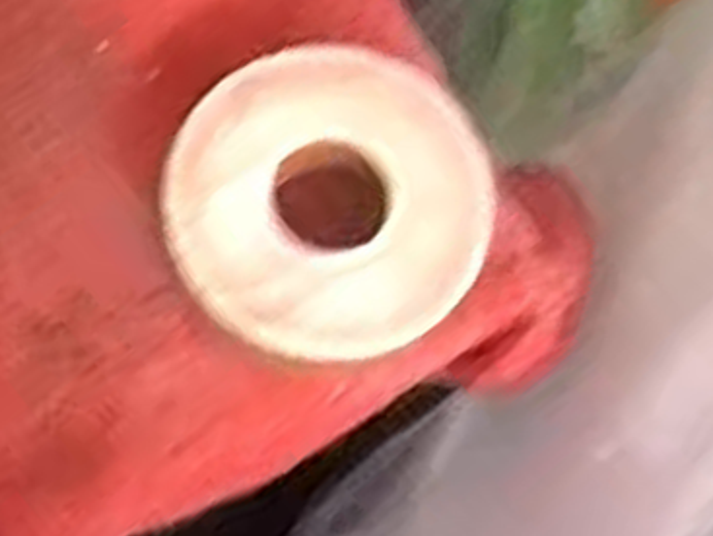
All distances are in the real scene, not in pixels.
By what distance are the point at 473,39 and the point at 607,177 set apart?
0.112m

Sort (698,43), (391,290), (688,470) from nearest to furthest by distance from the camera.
(391,290), (688,470), (698,43)

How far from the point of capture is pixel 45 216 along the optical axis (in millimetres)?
467

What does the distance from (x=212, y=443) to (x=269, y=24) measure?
5.77 inches

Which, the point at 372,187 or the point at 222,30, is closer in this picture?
the point at 372,187

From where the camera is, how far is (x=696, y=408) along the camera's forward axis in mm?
502

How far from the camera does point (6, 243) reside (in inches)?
18.22

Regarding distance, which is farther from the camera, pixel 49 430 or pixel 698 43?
pixel 698 43

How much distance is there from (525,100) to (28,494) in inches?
12.88

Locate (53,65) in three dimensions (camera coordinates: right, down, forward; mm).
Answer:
(-100, -67, 477)

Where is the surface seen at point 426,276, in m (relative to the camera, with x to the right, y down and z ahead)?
(0.021, 0.003, 0.441)

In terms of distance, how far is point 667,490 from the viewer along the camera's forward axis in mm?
488

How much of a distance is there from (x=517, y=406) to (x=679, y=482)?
0.070 meters

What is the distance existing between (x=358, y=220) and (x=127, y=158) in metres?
0.084

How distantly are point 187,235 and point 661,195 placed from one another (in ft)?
0.790

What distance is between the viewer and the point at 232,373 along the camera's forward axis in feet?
1.506

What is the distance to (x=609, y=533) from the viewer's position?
0.489m

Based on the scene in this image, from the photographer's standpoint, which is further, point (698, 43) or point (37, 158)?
point (698, 43)

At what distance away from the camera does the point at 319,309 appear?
0.438 metres

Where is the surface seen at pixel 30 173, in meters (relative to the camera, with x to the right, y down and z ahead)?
(-0.106, -0.030, 0.469)

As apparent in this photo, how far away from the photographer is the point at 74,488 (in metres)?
0.444

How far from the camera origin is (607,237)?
60.8cm

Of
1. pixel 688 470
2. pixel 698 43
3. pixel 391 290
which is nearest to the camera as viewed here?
pixel 391 290
